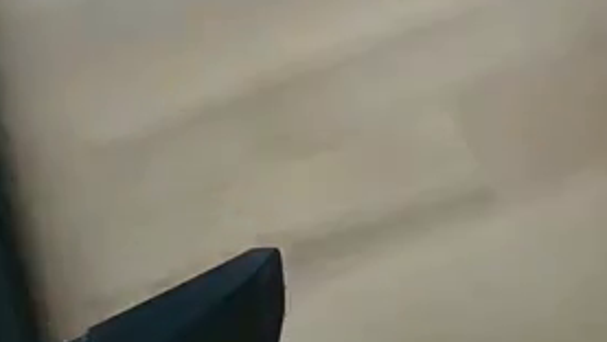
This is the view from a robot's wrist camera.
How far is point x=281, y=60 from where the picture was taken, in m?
about 0.274m
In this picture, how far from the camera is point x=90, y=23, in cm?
about 29.4cm
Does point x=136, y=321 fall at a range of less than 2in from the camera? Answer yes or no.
no
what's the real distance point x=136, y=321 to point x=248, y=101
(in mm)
about 194mm
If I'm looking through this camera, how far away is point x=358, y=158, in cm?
about 26.1cm
